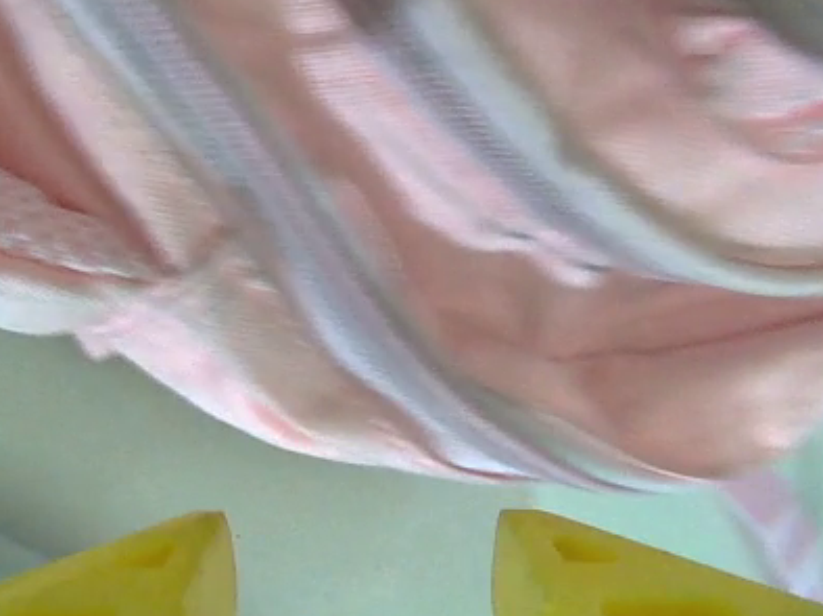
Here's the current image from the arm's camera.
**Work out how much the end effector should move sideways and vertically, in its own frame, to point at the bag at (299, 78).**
0.9 cm to the left, then 4.2 cm up

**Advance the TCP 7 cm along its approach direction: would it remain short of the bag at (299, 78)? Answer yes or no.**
no

